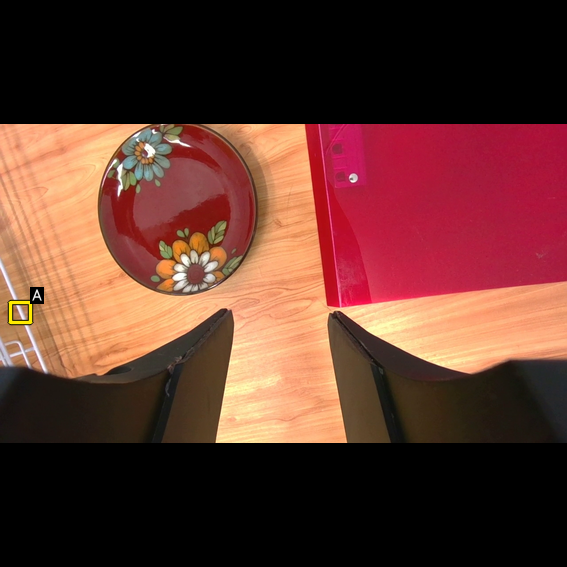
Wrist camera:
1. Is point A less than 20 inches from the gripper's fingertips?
yes
